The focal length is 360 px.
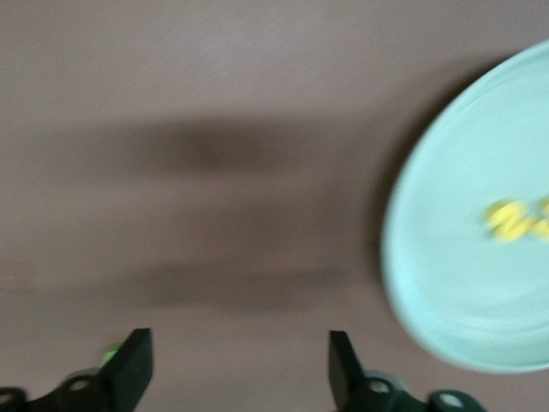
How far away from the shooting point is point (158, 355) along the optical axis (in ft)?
0.780

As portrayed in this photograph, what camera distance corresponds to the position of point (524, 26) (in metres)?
0.195

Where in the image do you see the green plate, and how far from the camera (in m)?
(452, 269), 0.228 m

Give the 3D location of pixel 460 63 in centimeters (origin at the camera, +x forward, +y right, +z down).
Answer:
(19.7, 10.1, -7.7)

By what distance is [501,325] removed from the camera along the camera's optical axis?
0.799ft

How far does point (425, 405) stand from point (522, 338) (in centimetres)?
18.6

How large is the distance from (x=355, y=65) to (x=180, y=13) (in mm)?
93

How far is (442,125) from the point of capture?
0.187 metres

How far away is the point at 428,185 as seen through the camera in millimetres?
208

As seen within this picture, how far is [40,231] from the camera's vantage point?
8.10 inches

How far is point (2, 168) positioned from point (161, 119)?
93 mm

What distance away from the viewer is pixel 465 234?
0.728 ft

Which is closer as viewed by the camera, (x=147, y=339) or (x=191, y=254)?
(x=147, y=339)

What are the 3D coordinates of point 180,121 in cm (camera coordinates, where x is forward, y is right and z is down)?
(19.4, -5.1, -4.6)

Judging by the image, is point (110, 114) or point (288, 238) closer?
point (110, 114)

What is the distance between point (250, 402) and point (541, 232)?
224mm

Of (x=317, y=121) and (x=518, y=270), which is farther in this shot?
(x=518, y=270)

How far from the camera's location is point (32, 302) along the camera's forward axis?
0.718 ft
